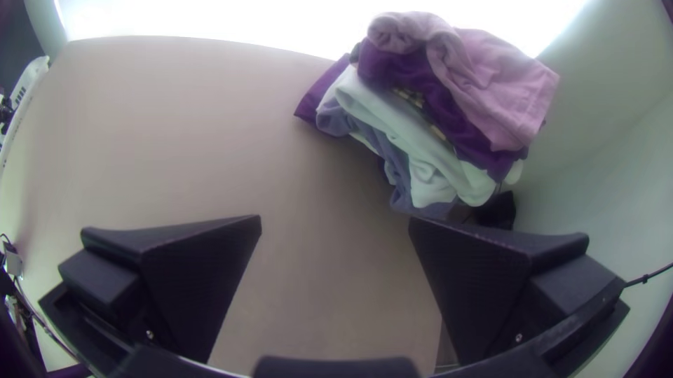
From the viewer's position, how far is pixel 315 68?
0.475 meters

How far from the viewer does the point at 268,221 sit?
0.329 metres

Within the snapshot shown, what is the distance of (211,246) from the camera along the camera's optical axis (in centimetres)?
6.6

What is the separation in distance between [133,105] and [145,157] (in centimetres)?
13.1

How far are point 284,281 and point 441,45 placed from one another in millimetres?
358

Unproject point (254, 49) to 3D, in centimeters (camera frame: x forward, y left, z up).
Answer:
(46.1, 17.9, 24.2)

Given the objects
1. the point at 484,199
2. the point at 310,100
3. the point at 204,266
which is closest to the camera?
the point at 204,266

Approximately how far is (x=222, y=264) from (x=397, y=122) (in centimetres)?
24.6

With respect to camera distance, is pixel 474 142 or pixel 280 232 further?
pixel 280 232

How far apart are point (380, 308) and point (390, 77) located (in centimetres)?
32.4

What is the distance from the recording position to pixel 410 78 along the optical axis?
0.826ft

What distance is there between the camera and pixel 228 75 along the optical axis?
41.6 centimetres

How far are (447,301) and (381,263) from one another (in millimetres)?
292

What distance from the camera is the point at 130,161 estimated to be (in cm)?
29.8

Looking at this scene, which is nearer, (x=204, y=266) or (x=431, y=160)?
(x=204, y=266)

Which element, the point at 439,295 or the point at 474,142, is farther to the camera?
the point at 474,142

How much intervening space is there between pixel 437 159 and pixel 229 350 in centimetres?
38.3

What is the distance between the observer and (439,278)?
79 millimetres

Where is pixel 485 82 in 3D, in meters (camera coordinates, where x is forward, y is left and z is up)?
(0.233, -0.174, 0.092)

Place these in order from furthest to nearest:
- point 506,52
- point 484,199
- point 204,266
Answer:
point 484,199 → point 506,52 → point 204,266

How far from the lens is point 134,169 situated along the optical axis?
0.969ft

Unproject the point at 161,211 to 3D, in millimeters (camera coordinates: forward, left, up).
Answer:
(287, 265, -76)

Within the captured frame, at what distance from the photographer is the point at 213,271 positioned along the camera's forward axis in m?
0.066
